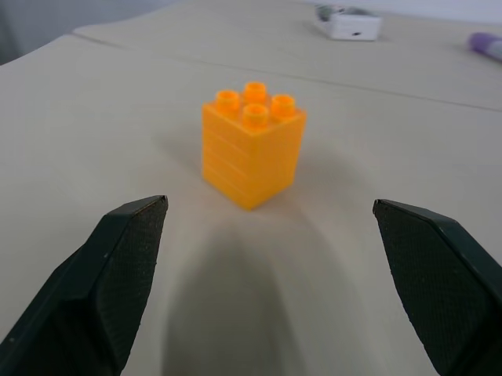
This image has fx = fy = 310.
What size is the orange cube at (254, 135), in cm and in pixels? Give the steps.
Real size ~ 5.5 cm
Opposite edges: (254, 82), (254, 207)
Apparent size = 207 - 82 = 125 px
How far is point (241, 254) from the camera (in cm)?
11.8
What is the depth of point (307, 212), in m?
0.134
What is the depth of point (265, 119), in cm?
12.2
